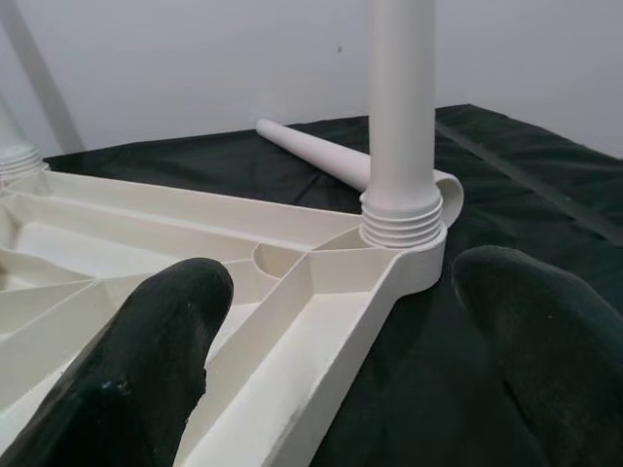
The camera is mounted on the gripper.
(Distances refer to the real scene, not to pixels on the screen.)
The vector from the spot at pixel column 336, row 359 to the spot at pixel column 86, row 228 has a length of 12.9 inches.
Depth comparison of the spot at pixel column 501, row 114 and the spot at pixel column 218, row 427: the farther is the spot at pixel column 501, row 114.
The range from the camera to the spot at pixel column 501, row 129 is 21.2 inches.
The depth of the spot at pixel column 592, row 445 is 2.4 inches.
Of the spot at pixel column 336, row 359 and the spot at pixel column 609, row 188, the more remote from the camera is the spot at pixel column 609, row 188.
